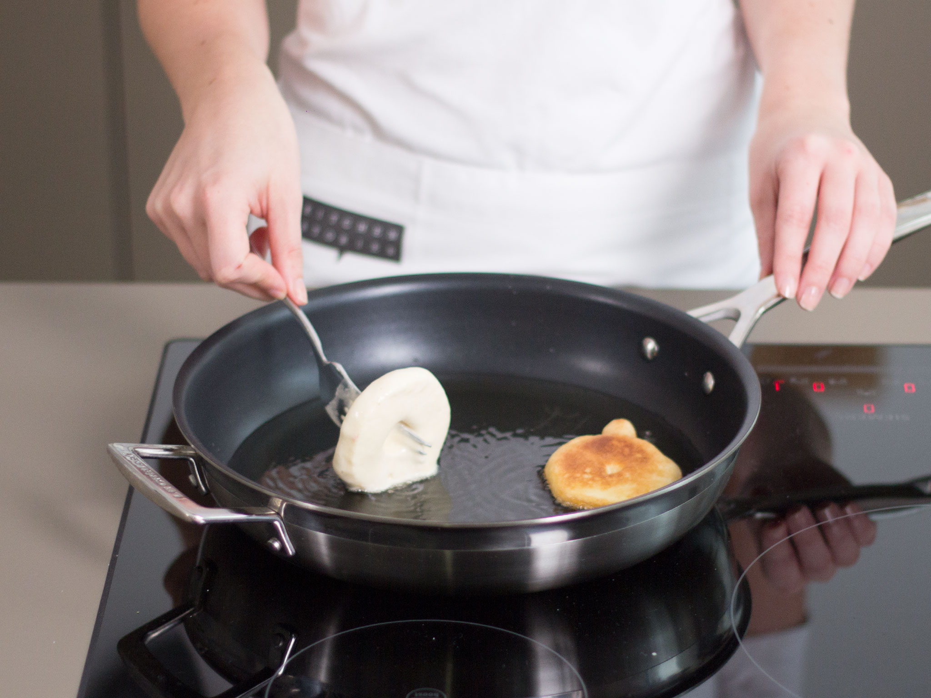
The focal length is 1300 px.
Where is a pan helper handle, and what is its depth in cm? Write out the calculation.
Pixel: (183, 501)
Endpoints: (107, 450), (293, 548)
Span in the image = √((293 − 107)² + (548 − 450)²) = 210 px
Physical span ≈ 9.6 cm
Distance = focal length × physical span ÷ span in the image = 1300 × 9.6 ÷ 210 = 59.4 cm
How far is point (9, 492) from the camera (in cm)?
70.0
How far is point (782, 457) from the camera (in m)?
0.737
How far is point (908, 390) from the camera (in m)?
0.806
